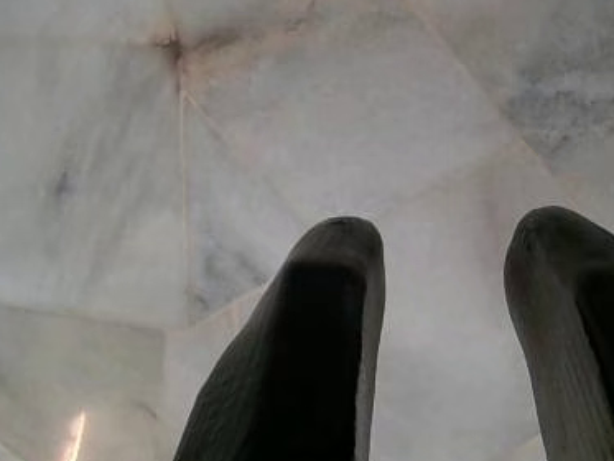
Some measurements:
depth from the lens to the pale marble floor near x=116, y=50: It's about 738 millimetres away.
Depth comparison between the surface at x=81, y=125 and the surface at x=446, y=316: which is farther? The farther one is the surface at x=81, y=125.
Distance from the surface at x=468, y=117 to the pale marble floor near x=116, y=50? Around 381 millimetres.
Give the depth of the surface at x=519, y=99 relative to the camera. Estimated at 607 millimetres.
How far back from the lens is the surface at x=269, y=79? The depth is 682 millimetres.
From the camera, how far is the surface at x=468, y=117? It's about 625 millimetres away.
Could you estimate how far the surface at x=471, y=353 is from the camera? The depth is 672 millimetres.
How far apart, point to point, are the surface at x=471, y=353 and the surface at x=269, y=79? 343 millimetres
